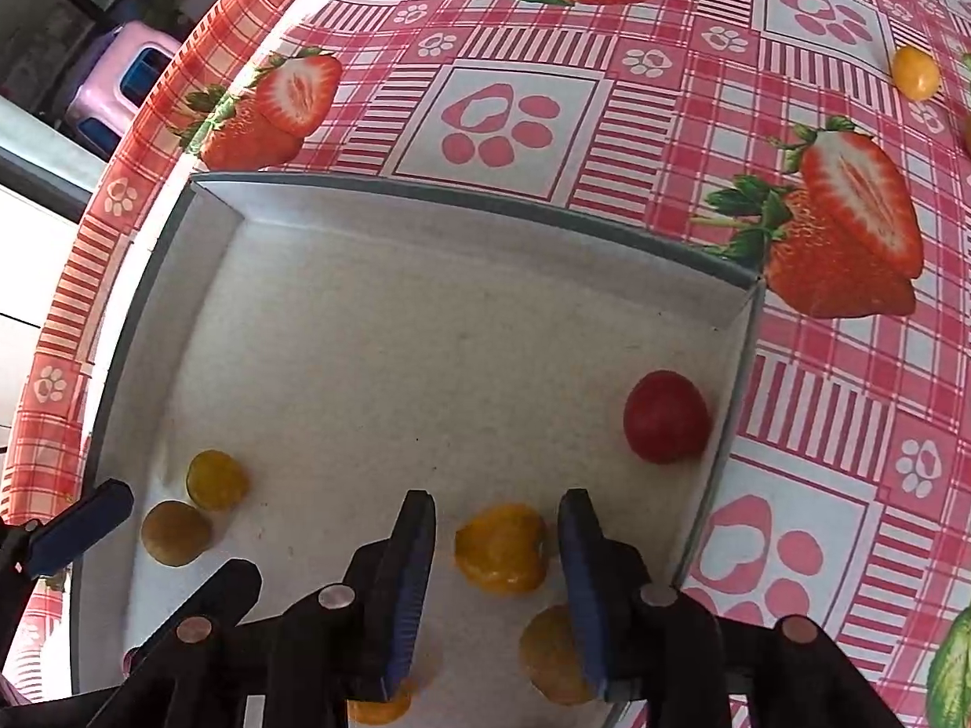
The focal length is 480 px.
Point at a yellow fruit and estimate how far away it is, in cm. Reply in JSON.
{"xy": [503, 549], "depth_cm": 11.0}
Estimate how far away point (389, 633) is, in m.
0.068
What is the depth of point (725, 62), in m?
0.146
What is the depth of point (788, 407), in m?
0.120
